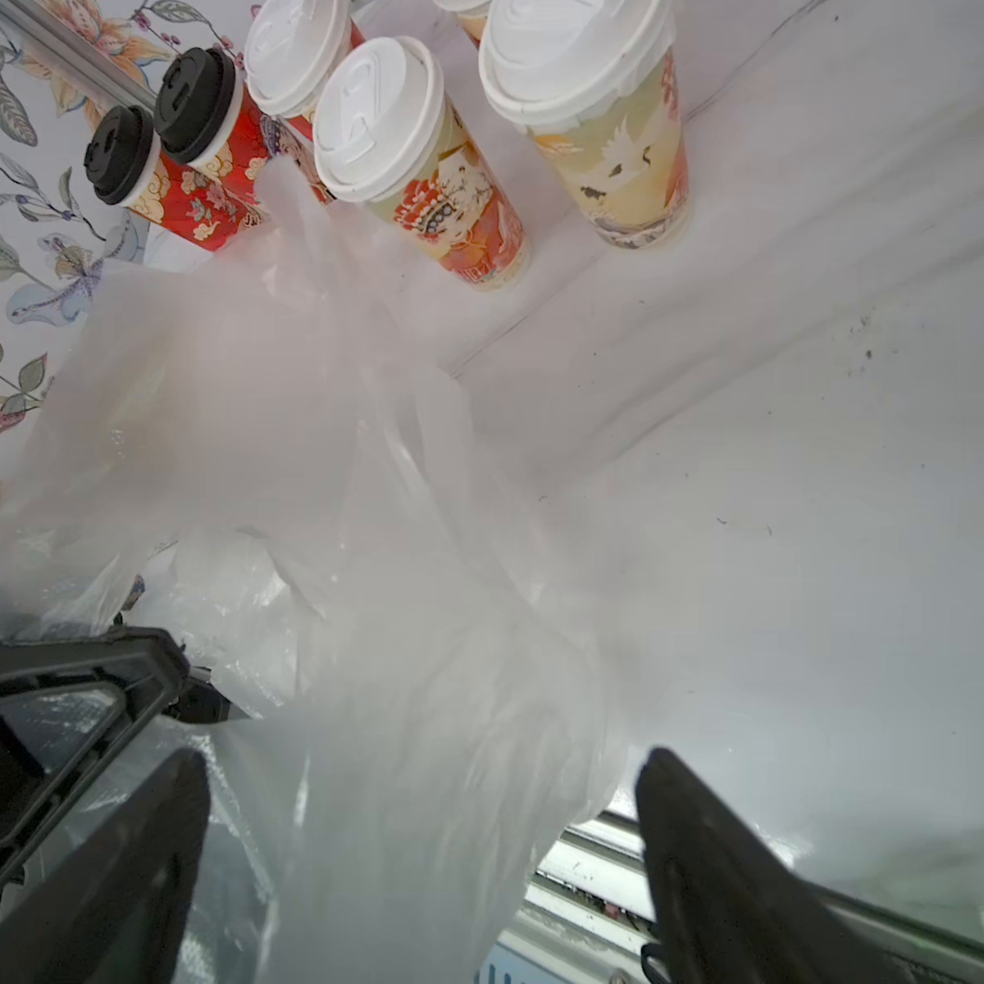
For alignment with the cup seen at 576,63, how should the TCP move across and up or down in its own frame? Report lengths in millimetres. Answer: right 67 / up 130
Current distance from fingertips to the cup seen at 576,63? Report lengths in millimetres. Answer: 269
